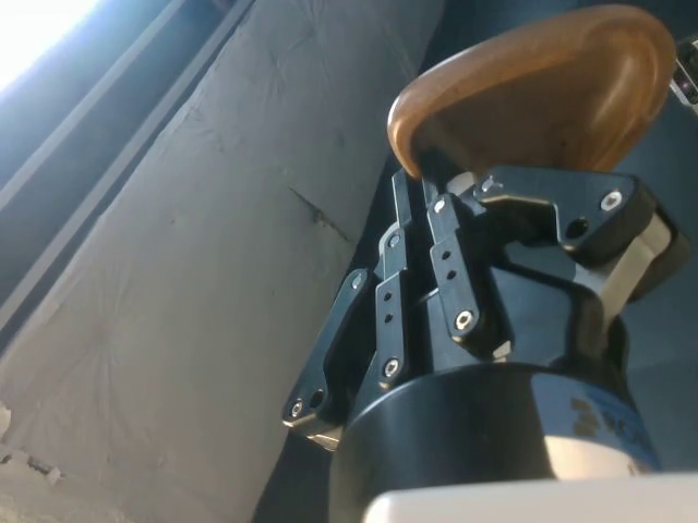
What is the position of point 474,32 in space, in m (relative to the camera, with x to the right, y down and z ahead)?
(0.523, -1.017, 2.812)

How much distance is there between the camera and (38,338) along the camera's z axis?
1.596 m

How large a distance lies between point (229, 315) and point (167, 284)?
0.718 feet

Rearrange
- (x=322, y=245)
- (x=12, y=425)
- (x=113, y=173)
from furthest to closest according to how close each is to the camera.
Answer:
(x=322, y=245), (x=113, y=173), (x=12, y=425)

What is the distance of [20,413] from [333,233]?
46.94 inches

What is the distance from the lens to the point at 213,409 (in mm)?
1889

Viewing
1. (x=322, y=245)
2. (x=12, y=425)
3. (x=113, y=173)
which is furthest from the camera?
(x=322, y=245)

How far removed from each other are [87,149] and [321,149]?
0.850 meters

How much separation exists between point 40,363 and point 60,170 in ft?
1.761

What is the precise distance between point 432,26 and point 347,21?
1.951ft

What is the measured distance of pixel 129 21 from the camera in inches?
80.66

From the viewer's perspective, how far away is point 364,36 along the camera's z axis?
2.751 metres

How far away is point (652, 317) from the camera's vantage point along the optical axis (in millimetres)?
1235

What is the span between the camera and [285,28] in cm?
243.4

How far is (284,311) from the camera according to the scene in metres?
2.155

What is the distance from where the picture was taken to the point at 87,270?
171.9cm

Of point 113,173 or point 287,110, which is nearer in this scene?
point 113,173

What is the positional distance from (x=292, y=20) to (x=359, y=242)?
33.87 inches

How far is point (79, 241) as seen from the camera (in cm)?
173.2

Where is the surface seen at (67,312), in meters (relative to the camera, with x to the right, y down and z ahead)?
(-0.703, 0.097, 1.655)

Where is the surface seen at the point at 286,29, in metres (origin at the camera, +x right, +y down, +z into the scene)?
(-0.236, -0.890, 2.437)

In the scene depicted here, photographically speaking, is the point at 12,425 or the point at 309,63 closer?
the point at 12,425

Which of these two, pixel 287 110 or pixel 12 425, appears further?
pixel 287 110
